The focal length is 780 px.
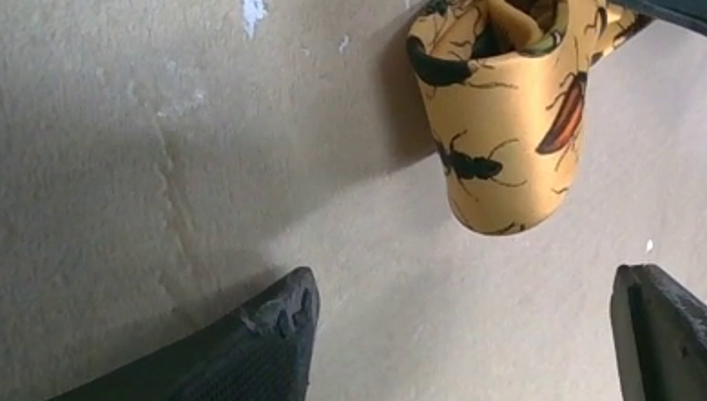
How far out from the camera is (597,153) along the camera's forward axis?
0.245 m

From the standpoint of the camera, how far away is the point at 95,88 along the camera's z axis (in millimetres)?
124

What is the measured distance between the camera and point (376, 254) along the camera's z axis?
17.8cm

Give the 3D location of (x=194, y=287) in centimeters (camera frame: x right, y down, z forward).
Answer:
(-2.7, 1.5, 14.6)

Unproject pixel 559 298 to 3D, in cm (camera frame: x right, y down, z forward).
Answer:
(6.7, 3.2, 24.8)

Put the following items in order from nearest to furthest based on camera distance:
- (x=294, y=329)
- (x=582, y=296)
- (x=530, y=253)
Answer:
1. (x=294, y=329)
2. (x=530, y=253)
3. (x=582, y=296)

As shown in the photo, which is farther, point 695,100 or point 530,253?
point 695,100

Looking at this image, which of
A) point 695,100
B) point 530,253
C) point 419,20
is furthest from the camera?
point 695,100

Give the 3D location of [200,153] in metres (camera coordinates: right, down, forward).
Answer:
(-0.025, -0.008, 0.139)

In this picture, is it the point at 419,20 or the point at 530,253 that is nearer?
the point at 419,20

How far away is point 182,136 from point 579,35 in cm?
8.4

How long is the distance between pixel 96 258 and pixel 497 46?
9.1cm

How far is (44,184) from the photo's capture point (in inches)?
4.84

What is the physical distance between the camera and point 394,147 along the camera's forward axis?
173 mm

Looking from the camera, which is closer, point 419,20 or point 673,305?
point 673,305

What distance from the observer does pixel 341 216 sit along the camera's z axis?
0.167m

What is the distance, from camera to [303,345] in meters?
0.143

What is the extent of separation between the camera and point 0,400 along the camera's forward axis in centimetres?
12.7

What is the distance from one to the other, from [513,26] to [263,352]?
8.9cm

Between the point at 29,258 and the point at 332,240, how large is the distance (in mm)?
60

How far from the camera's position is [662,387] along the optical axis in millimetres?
119

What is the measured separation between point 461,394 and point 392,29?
0.349ft

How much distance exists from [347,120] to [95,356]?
0.203 ft
